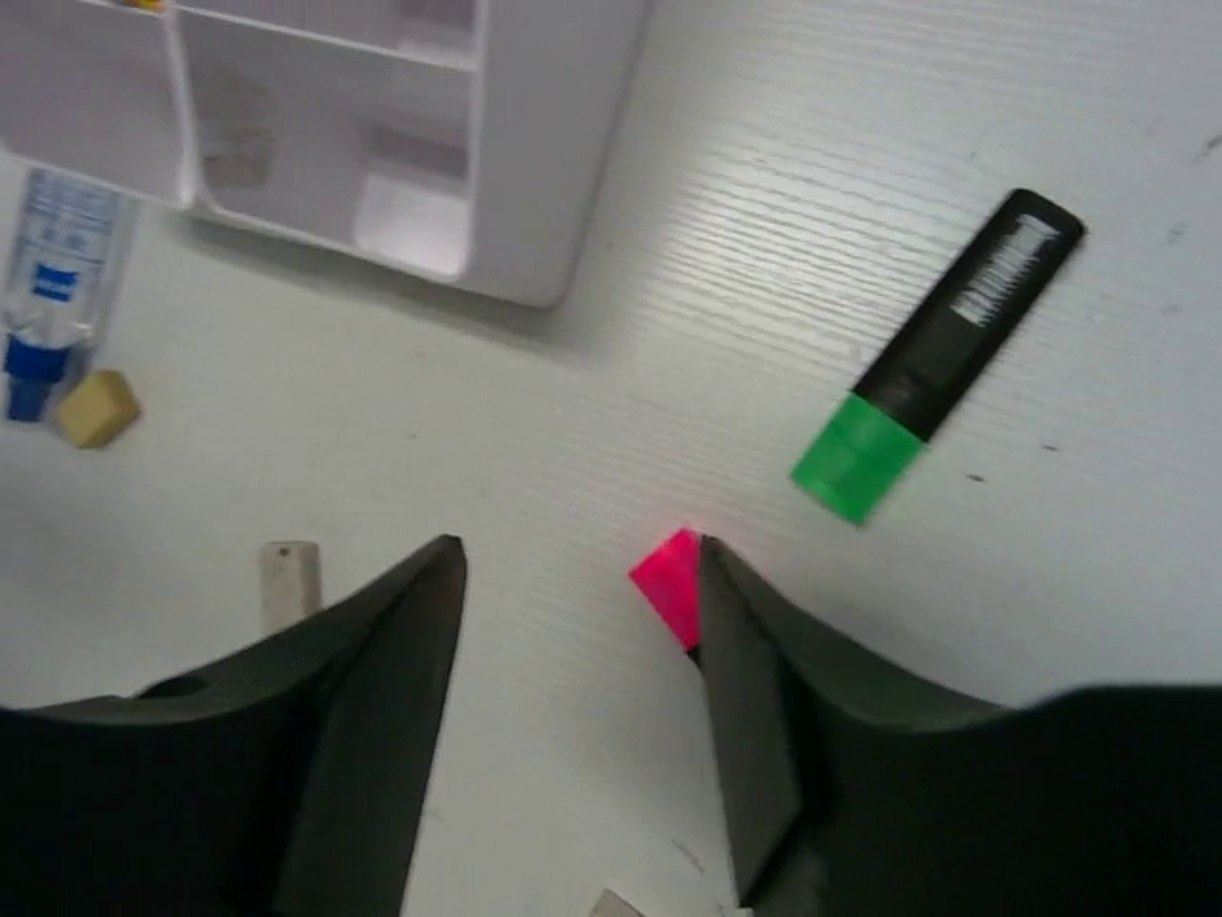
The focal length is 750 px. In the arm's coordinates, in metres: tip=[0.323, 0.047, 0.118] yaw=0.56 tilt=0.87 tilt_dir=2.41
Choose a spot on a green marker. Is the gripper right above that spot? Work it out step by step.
Green marker: pixel (936, 358)
Where the gripper would land: (695, 501)
Offset right in the picture ≈ 0.073 m
Offset up in the picture ≈ 0.045 m
Picture right, in the arm's axes = (cos(yaw), sin(yaw)) = (cos(0.56), sin(0.56)) = (0.847, 0.531)
Picture up, in the arm's axes = (-sin(yaw), cos(yaw)) = (-0.531, 0.847)
Move = offset right · picture right + offset up · picture up = 0.073 · (0.847, 0.531) + 0.045 · (-0.531, 0.847) = (0.038, 0.077) m
Goal = tip + move = (0.323, 0.047) + (0.038, 0.077) = (0.361, 0.124) m
Distance to move = √(0.038² + 0.077²) = 0.086 m
Lined up (within 0.02 m)? 0.086 ≥ 0.02, so no
